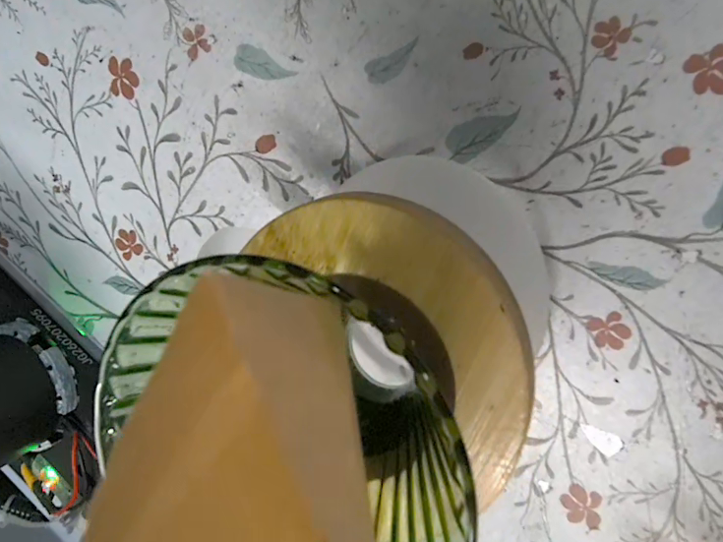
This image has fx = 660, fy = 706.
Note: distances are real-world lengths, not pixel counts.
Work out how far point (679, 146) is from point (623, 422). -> Taking depth into account, point (679, 146) and point (623, 422) are 10.4 cm apart.
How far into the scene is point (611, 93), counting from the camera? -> From the viewpoint of this photo, point (611, 93) is 23.9 cm away.
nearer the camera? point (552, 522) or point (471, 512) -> Of point (552, 522) and point (471, 512), the shallower in depth is point (471, 512).
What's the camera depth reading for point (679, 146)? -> Point (679, 146) lies at roughly 23.4 cm from the camera.
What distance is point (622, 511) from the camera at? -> Point (622, 511) appears at a camera distance of 27.3 cm.
